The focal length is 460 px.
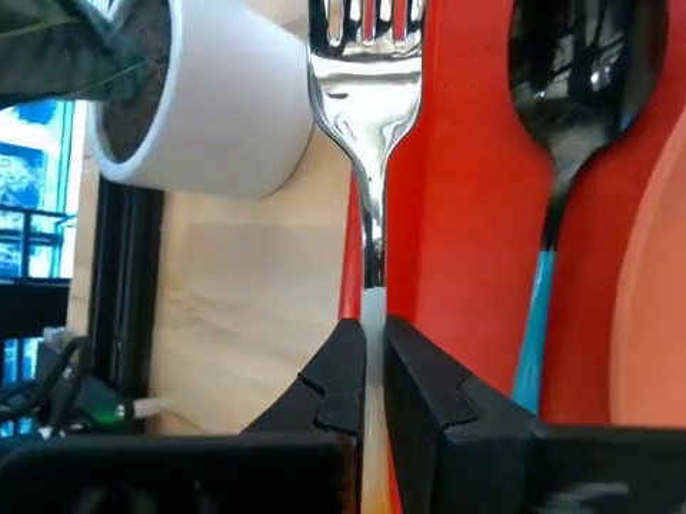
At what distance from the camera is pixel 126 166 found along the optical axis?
0.196 meters

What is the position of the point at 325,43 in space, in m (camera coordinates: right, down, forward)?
(-0.004, -0.046, 0.100)

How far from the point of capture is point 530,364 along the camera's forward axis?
0.473 feet

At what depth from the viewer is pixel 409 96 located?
0.336 ft

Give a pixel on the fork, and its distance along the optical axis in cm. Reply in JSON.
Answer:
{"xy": [363, 86], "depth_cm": 10.1}

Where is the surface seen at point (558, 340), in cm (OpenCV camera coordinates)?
(6.6, 2.6, 14.5)

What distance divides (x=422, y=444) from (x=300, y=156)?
0.606 ft

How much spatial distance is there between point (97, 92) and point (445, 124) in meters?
0.145

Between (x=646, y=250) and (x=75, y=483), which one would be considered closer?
(x=75, y=483)

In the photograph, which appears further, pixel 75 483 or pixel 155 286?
pixel 155 286

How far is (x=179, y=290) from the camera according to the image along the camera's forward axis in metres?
0.306

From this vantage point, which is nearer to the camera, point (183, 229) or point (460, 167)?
point (460, 167)

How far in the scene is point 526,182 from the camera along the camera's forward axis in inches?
6.10

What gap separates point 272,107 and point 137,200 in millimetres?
162

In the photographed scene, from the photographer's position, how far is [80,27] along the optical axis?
6.72 inches

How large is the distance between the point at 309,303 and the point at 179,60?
0.388 feet

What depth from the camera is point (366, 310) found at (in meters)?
0.100

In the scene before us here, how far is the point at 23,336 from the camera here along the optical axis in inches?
23.99

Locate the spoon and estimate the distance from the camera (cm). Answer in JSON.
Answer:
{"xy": [568, 86], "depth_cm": 13.0}

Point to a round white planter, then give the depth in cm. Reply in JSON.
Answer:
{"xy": [212, 106], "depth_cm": 19.1}
